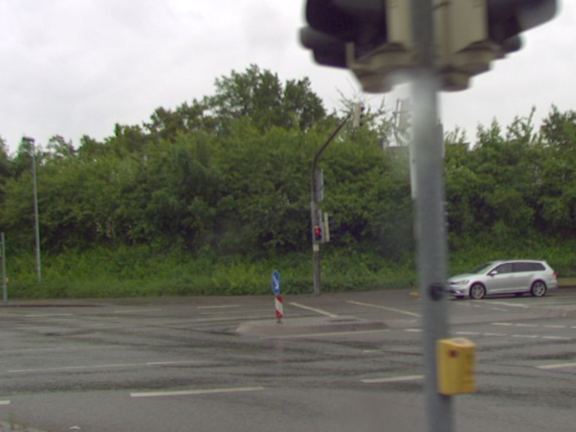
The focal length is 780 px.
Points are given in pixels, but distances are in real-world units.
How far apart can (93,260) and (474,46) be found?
40.8 meters

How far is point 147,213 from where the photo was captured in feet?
136

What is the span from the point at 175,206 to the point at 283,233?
18.3ft

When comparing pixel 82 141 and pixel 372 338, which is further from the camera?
pixel 82 141

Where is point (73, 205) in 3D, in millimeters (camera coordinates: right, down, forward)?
(-11745, -509, 43894)

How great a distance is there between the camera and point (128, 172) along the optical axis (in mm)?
44191

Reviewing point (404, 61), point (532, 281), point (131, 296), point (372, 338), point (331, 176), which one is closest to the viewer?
point (404, 61)

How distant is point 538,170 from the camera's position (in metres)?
41.4

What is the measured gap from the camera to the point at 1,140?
51140 mm

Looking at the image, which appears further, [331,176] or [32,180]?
[32,180]

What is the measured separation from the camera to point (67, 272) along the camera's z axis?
138 feet

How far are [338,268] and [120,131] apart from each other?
29483mm

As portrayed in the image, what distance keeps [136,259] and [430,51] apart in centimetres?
3870

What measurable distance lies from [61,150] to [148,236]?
68.9 ft

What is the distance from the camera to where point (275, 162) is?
3974 cm

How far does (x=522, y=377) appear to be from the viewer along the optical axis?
1010 centimetres

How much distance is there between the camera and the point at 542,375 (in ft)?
34.2

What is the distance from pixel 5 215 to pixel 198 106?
1366 centimetres

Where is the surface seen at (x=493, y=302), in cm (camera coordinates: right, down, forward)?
(721, 293, 2671)

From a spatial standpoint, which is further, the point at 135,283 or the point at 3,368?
the point at 135,283

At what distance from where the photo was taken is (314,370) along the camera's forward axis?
11.4 m

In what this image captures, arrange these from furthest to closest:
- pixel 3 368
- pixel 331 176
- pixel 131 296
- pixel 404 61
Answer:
pixel 331 176
pixel 131 296
pixel 3 368
pixel 404 61

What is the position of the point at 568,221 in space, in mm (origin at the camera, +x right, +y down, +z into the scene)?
(14825, 253, 40073)
